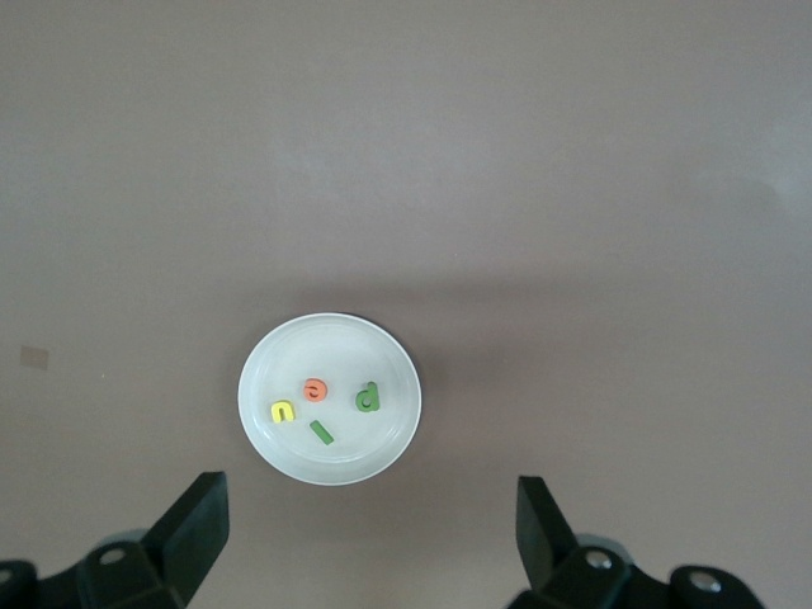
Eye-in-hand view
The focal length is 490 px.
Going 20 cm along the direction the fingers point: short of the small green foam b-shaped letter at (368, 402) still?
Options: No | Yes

Yes

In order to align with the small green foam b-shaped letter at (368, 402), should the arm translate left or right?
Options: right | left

left

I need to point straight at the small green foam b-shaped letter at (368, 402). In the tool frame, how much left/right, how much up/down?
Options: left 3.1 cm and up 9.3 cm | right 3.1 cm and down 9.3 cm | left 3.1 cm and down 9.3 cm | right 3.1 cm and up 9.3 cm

left 3.1 cm and down 9.3 cm

